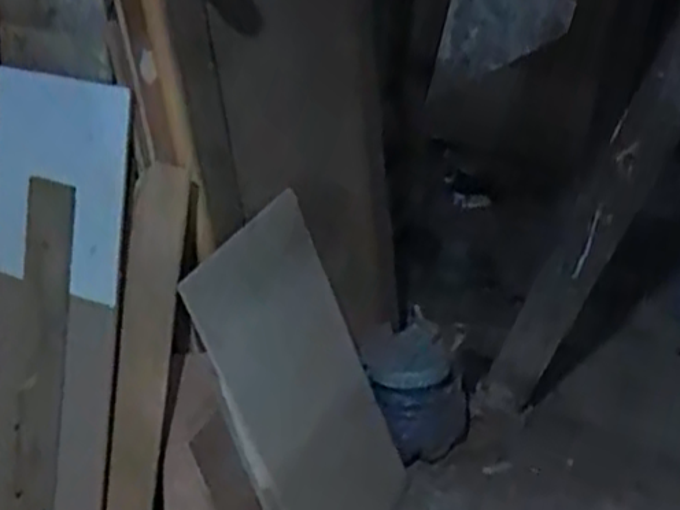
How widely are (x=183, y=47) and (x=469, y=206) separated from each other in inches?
51.92

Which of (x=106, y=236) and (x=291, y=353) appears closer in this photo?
(x=106, y=236)

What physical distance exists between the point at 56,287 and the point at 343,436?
2.254 feet

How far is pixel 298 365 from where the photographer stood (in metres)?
1.799

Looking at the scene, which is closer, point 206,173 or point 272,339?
point 206,173

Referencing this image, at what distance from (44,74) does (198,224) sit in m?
0.314

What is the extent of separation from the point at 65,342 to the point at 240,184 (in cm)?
37.5

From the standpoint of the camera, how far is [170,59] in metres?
1.287

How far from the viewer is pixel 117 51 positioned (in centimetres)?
128.2

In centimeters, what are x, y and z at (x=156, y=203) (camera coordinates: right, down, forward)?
(-27.4, -7.7, 134.8)

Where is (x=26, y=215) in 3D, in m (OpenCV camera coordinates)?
(-0.485, -0.060, 1.397)

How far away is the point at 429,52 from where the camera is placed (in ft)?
7.699

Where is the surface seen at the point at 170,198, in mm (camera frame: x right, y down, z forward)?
(-252, -85, 1341)

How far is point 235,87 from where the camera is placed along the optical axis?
1.426m

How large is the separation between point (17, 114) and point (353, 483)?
0.978 m

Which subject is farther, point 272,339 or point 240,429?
point 272,339

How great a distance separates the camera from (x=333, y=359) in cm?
174.4

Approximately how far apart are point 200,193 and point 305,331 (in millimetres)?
457

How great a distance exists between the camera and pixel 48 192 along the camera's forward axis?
137.6 cm

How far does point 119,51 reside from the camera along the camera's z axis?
128.1 centimetres

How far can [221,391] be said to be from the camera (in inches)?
55.95
